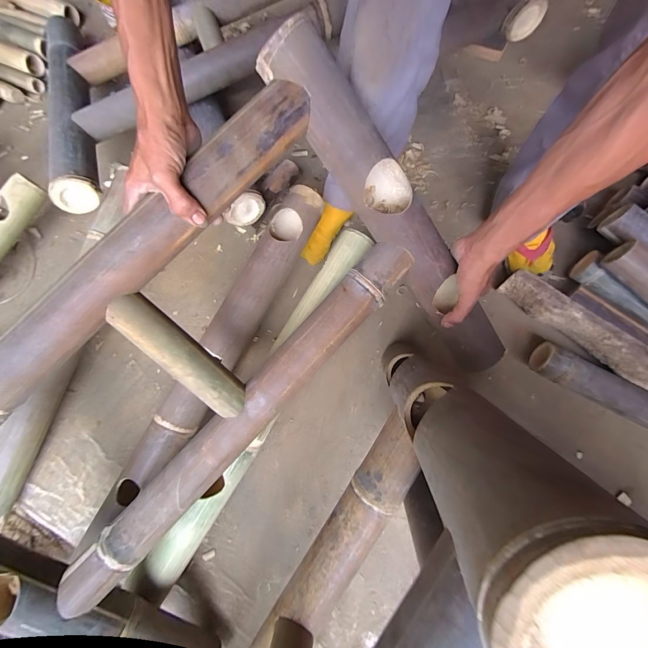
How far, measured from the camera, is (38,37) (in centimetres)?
74.4

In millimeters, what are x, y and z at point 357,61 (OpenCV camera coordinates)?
(37, -291, 361)

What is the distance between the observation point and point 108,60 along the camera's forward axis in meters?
0.668

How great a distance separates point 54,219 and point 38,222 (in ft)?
0.093

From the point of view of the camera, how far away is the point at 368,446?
0.559 metres

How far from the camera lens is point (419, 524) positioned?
0.334 metres

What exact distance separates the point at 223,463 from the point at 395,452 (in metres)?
0.206

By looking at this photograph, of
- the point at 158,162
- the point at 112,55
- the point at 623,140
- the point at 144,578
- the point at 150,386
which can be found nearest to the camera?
the point at 623,140

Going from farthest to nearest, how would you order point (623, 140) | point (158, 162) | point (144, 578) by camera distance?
point (144, 578) → point (158, 162) → point (623, 140)

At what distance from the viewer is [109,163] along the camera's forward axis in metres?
0.695

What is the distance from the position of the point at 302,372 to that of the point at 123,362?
0.400 meters

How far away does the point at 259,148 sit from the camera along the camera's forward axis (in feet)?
1.110

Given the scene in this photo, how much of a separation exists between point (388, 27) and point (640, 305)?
0.597 m

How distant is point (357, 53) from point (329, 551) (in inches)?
21.56

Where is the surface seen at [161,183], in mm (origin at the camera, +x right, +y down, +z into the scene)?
(-149, -128, 298)

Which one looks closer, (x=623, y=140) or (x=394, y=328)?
(x=623, y=140)

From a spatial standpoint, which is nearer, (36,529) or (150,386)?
(150,386)

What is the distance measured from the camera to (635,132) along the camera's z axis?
0.238 meters

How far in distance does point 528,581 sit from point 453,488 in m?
0.067

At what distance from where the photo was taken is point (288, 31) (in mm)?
313

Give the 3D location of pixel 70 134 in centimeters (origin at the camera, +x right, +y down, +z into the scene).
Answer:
(-43.1, -32.3, 55.3)

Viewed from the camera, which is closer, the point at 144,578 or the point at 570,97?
the point at 570,97

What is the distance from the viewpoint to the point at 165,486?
0.383m
